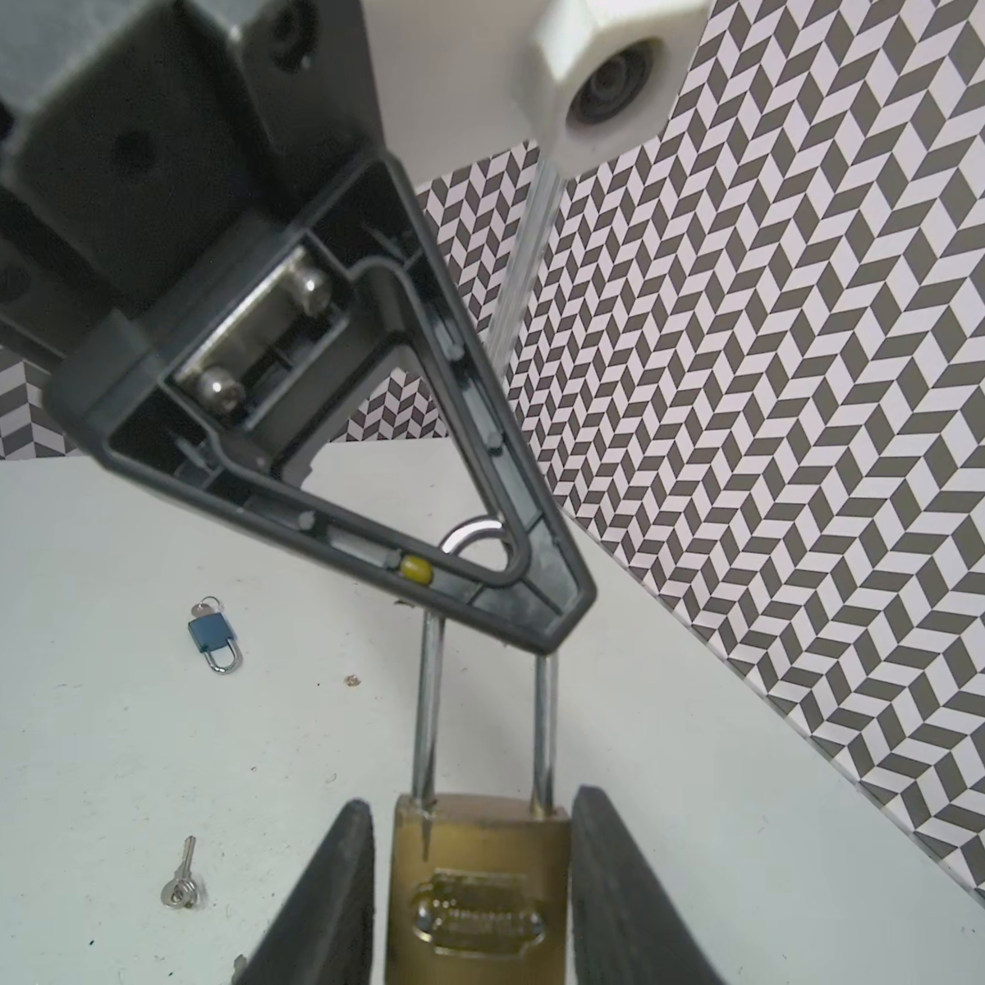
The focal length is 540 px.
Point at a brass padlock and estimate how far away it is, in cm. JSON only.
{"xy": [477, 897], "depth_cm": 8.3}
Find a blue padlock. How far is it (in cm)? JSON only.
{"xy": [209, 627], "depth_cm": 41.1}
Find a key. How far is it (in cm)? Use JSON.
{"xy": [181, 891], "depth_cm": 28.9}
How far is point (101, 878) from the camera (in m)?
0.284
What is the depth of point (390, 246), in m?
0.093
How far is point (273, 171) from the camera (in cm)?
7.9
